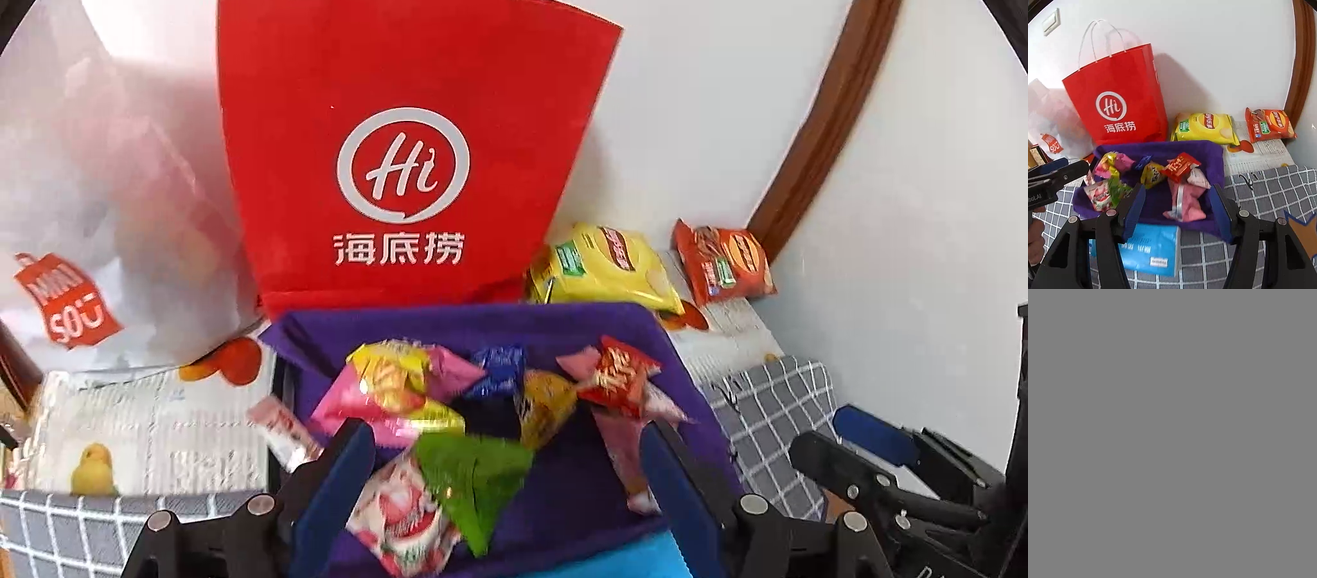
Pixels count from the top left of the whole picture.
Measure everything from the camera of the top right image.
depth reading for the grey checked cloth located at column 1275, row 195 = 23.0 centimetres
farther item, the red chip bag located at column 1269, row 125 vs the pink packet located at column 1188, row 200 = The red chip bag
camera proximity pixel column 1119, row 49 vs pixel column 1139, row 197 = Pixel column 1139, row 197
depth at the purple cloth-lined basket located at column 1204, row 148 = 33.0 centimetres
